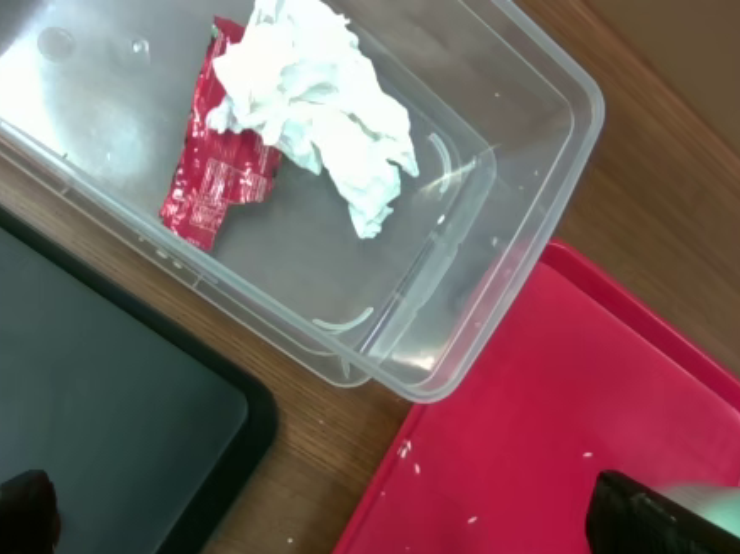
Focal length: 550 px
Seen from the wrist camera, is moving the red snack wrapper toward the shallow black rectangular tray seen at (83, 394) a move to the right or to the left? left
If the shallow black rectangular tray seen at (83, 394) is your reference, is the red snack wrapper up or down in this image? up
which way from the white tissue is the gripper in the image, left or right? right
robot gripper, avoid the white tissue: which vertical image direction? down
